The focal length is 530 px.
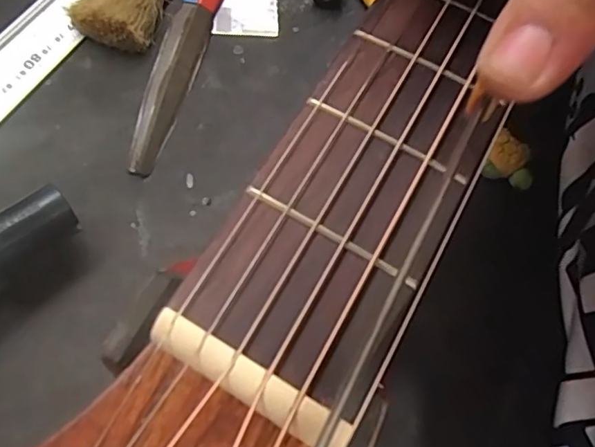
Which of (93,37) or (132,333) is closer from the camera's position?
(132,333)

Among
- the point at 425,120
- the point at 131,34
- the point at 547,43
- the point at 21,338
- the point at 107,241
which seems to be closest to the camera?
the point at 547,43

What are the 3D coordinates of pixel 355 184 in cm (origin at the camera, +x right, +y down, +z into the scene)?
(1.3, -0.9, 12.4)

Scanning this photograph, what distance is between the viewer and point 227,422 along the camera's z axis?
0.350 ft

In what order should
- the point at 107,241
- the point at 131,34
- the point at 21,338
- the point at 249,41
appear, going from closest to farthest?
1. the point at 21,338
2. the point at 107,241
3. the point at 131,34
4. the point at 249,41

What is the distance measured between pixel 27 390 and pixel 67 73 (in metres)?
0.15

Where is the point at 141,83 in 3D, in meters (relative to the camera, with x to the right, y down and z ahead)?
(-0.080, -0.072, 0.260)

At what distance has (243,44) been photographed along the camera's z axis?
0.28m

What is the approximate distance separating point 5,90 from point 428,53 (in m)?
0.20

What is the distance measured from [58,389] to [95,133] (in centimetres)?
11.7

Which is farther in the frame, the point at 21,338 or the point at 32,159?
the point at 32,159

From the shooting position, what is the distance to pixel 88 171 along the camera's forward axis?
9.33 inches

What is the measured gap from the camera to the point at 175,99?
254 millimetres

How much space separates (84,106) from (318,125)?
16.6 cm

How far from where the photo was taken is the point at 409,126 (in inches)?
5.23

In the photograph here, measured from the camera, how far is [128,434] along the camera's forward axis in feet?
0.34

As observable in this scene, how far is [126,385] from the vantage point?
10.7 cm

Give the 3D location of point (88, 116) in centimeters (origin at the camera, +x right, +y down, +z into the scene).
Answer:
(-10.3, -5.2, 24.8)

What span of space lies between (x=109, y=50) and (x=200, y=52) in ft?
0.16

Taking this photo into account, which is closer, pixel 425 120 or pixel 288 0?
pixel 425 120

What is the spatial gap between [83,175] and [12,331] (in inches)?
2.89

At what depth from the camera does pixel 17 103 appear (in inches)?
9.63

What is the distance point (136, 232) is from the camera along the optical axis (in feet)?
0.75
